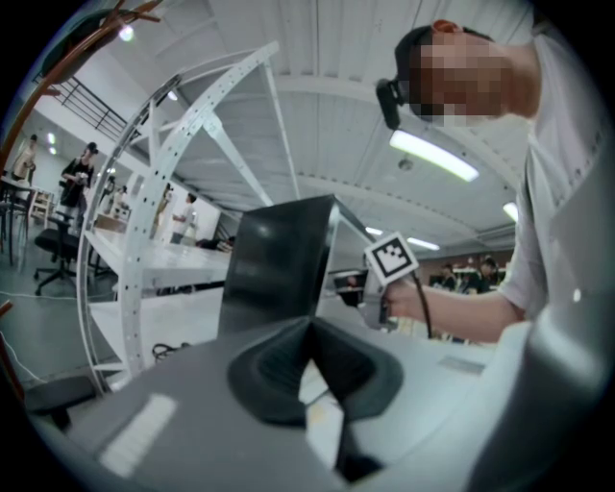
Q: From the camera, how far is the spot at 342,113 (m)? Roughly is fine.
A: Roughly 1.35 meters.
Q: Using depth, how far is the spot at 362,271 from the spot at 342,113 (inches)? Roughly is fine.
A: Roughly 79 inches.
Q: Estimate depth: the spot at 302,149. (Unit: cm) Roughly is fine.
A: Roughly 214 centimeters.
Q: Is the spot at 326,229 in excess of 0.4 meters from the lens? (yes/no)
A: No.
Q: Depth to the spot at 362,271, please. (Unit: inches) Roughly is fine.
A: Roughly 9 inches.
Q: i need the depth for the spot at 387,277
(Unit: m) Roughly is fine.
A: Roughly 0.20 meters.
